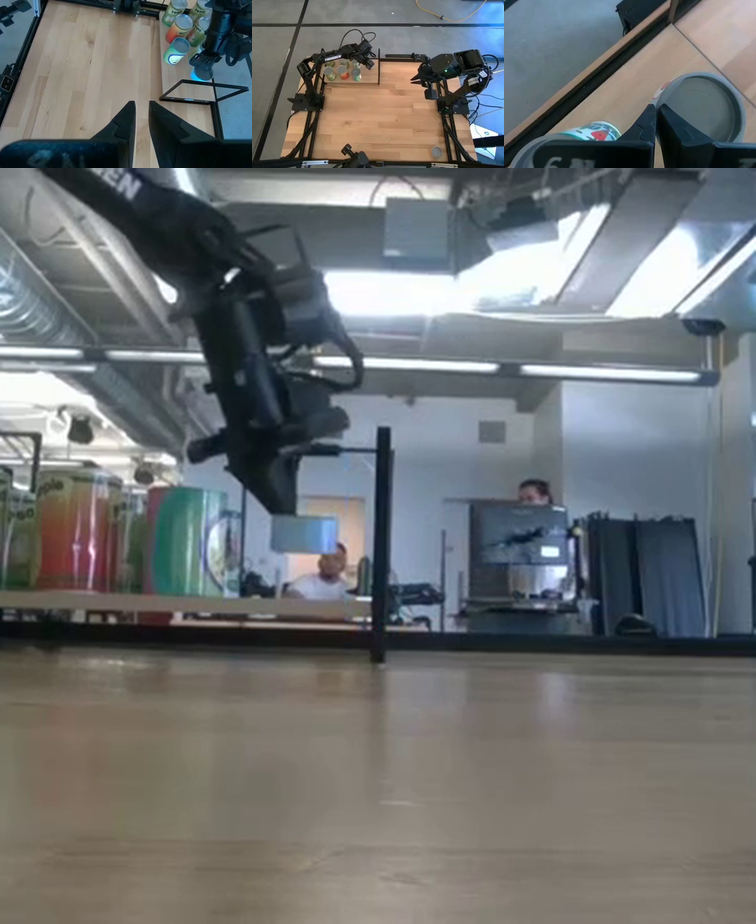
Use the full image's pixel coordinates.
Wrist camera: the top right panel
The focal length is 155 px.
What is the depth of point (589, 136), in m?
0.115
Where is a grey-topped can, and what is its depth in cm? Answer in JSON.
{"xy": [705, 108], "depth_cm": 11.0}
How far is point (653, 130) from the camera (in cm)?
6.7
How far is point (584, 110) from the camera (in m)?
0.186
